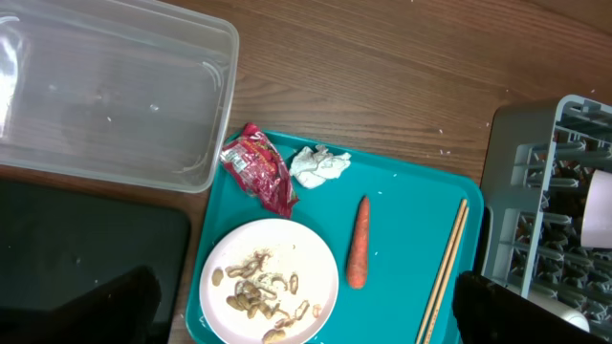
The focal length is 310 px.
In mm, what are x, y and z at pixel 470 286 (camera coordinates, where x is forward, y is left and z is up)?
(87, -46, -32)

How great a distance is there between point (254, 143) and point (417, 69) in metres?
0.28

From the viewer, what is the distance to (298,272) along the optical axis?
434mm

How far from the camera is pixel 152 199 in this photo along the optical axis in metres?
0.41

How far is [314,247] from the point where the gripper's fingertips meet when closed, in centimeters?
34.7

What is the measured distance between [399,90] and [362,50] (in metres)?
0.08

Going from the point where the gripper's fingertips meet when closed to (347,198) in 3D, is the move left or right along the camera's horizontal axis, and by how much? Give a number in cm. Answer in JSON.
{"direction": "right", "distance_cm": 6.1}

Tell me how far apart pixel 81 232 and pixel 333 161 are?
0.33 metres

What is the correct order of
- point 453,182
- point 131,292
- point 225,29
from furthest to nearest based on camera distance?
1. point 453,182
2. point 225,29
3. point 131,292

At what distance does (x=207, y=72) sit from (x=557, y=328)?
1.418 ft

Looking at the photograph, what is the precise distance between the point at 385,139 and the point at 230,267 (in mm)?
290

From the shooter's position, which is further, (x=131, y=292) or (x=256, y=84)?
(x=256, y=84)

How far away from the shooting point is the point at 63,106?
0.38 meters

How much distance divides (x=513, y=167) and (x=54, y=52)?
63.8 centimetres

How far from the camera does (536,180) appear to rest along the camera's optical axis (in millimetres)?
420

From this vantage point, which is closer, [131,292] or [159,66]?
[131,292]

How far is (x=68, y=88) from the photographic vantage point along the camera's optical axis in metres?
0.38

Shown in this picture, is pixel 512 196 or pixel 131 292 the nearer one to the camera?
pixel 131 292

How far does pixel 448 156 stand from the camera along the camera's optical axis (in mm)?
495

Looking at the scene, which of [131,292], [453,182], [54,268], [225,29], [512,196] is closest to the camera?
[131,292]

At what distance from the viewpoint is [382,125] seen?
472 millimetres

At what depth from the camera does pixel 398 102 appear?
1.565ft

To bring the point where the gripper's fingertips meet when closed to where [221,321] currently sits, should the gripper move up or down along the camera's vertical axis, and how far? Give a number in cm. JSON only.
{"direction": "down", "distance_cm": 16.5}

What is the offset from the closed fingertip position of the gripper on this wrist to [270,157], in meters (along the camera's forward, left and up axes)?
(0.312, 0.047, 0.054)

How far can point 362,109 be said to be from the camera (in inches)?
18.33

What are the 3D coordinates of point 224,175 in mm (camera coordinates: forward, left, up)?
(418, 111, -3)

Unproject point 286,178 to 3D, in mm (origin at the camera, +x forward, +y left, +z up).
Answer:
(417, 27, -7)
